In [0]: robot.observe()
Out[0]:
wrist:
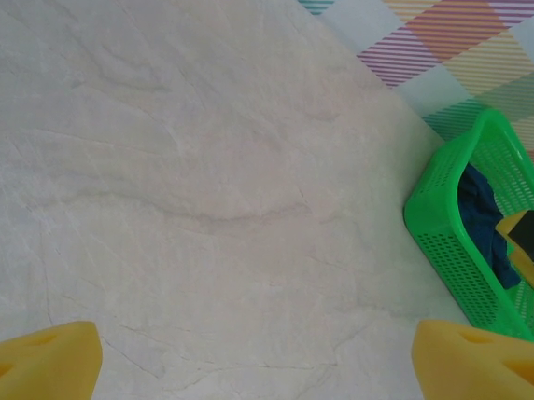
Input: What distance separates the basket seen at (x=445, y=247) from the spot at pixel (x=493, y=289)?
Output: 81 mm
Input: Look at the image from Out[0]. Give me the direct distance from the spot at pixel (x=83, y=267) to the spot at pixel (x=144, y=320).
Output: 67 mm
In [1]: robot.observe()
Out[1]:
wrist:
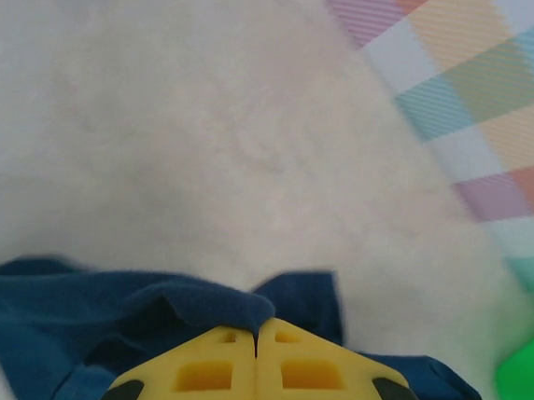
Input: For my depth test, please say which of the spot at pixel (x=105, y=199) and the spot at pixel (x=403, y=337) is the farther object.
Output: the spot at pixel (x=403, y=337)
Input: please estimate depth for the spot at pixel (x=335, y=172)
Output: 469 mm
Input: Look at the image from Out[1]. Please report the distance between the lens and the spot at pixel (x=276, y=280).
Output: 398 mm
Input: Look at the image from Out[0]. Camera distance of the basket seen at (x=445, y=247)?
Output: 506 mm
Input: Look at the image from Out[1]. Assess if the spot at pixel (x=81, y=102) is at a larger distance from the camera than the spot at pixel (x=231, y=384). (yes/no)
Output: yes
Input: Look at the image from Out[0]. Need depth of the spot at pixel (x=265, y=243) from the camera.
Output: 391 mm
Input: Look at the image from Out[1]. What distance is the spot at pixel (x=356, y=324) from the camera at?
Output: 448 mm
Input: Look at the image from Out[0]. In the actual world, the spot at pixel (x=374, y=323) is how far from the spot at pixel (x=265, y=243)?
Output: 193 mm
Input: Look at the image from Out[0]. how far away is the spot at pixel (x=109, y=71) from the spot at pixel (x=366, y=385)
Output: 444 mm
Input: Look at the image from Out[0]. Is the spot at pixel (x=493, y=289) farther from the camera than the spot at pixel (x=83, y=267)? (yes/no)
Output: yes
